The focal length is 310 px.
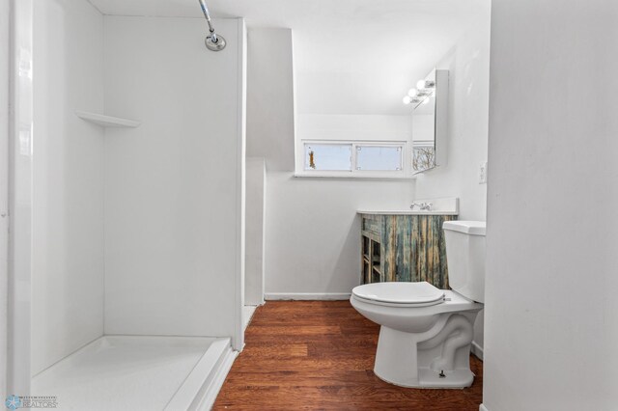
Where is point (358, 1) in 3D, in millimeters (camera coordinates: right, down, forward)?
(257, -1056, 1608)

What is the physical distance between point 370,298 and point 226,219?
2.99 ft

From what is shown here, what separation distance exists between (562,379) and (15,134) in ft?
4.62

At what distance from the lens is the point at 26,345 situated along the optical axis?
61 cm

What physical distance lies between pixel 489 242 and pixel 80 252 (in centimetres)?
194

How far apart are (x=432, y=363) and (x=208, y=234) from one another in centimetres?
137

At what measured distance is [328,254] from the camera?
287 cm

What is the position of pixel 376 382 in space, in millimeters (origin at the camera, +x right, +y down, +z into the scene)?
(324, 856, 1503)

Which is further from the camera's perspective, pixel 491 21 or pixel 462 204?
pixel 462 204

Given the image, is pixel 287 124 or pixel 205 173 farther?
pixel 287 124

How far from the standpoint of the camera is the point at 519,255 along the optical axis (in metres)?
1.01

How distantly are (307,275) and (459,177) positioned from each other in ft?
5.08

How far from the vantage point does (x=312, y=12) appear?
1.70 meters

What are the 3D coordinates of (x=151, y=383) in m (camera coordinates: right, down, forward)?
(-0.70, 0.79, 1.38)

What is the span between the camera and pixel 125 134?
1.78 metres

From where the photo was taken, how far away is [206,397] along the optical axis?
51.9 inches

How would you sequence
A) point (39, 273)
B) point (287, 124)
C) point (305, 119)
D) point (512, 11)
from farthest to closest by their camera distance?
point (305, 119) > point (287, 124) > point (39, 273) > point (512, 11)

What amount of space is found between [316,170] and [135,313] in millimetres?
1906

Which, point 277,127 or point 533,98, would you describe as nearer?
point 533,98

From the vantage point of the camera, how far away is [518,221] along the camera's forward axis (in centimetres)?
102

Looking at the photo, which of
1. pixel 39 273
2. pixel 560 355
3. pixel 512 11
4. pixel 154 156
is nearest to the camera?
pixel 560 355

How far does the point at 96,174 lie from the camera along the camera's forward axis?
1.73 metres

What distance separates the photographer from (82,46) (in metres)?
1.63
